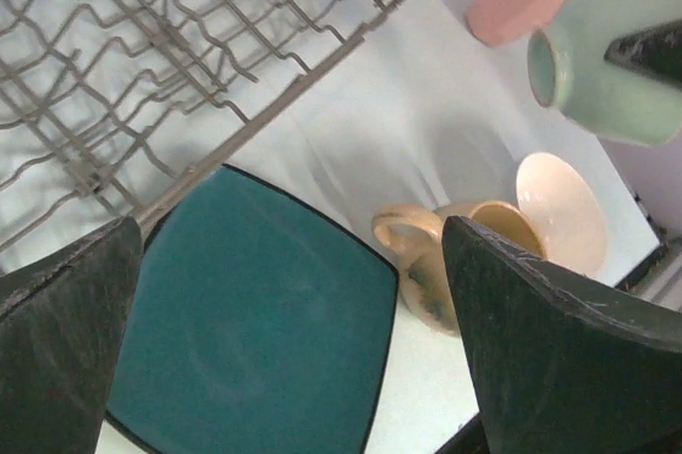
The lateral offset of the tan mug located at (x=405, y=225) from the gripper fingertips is 0.08 m to the right.
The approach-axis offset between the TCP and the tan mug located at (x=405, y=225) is 0.13 m.
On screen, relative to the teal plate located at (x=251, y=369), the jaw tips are higher.
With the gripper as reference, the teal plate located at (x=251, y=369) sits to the left.
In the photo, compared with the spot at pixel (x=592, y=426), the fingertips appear higher.
